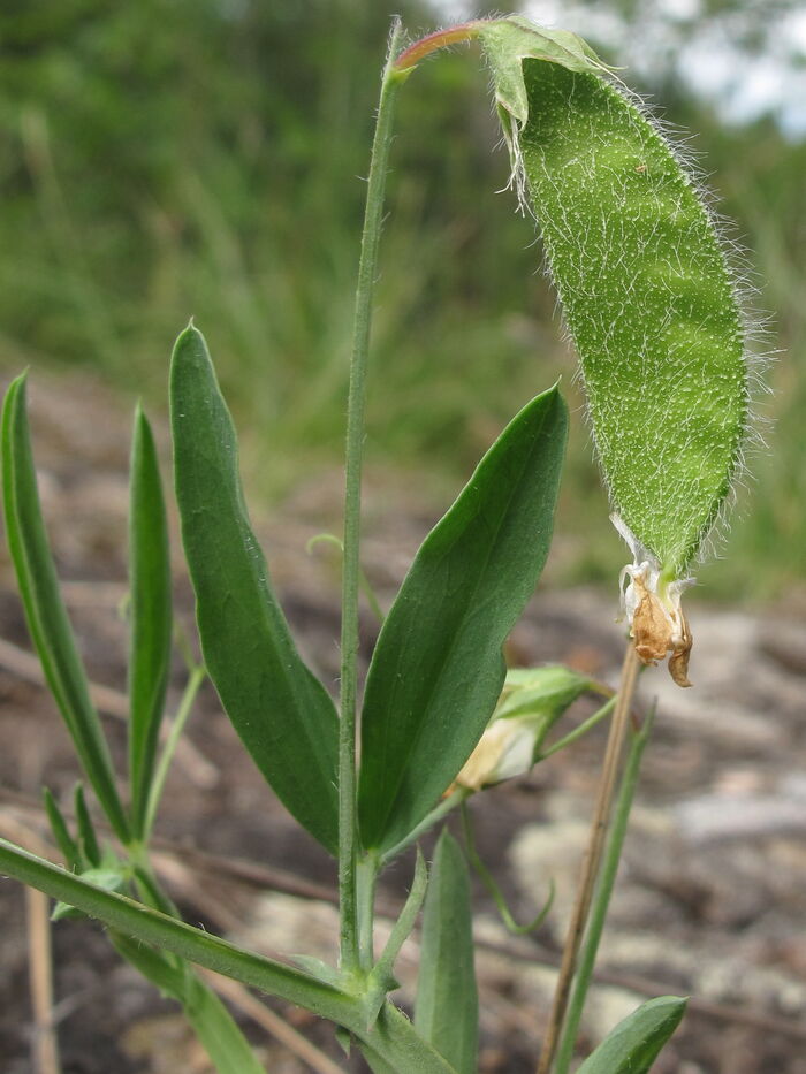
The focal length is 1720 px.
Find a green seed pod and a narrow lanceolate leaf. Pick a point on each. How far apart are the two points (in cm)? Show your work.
Green seed pod: at (635, 319), depth ≈ 9.2 cm
Narrow lanceolate leaf: at (244, 608), depth ≈ 9.6 cm
Difference across the image ≈ 2.7 cm
Depth difference = 9.6 - 9.2 = 0.4 cm
Total distance = √(difference across the image² + depth difference²) = √(2.7² + 0.4²) = 2.7 cm
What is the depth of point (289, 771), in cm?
9.6
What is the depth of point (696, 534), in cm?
9.1
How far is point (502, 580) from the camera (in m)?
0.096
